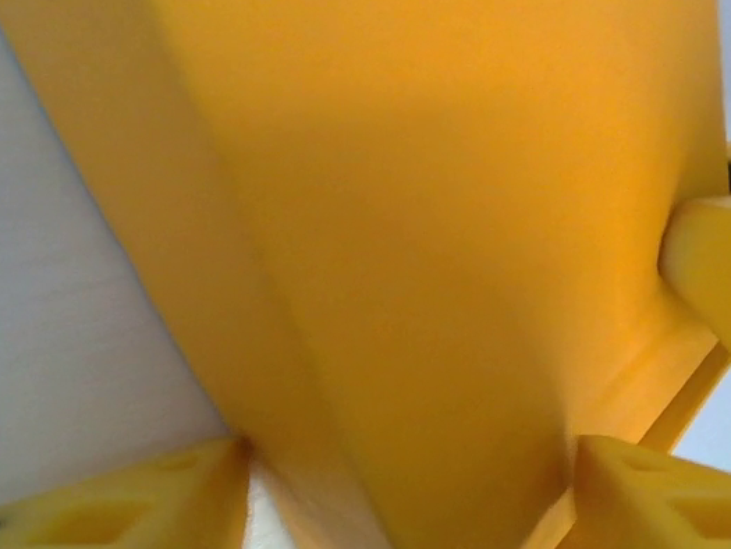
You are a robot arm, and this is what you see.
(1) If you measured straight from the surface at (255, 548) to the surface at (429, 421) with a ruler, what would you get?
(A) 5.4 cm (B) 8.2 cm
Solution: (A)
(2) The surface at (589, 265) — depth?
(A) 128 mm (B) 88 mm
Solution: (B)
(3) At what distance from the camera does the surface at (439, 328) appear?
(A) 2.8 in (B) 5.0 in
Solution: (A)
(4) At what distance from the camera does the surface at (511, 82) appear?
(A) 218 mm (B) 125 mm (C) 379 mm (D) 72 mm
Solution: (D)
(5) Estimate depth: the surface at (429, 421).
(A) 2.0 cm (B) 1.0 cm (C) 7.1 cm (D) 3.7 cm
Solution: (C)
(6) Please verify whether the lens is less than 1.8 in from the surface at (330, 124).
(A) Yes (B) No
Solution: (B)
